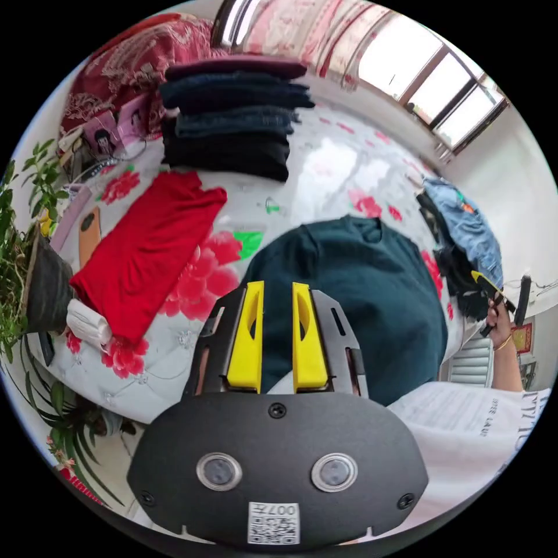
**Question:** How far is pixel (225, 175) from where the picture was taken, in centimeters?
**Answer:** 37.9

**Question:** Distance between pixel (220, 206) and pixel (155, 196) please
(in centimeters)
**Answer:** 17.1

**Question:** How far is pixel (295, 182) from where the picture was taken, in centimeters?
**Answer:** 42.9

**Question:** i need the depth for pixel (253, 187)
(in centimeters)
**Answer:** 38.4

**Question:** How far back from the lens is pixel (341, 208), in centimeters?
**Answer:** 44.1

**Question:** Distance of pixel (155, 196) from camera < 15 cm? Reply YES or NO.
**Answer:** NO

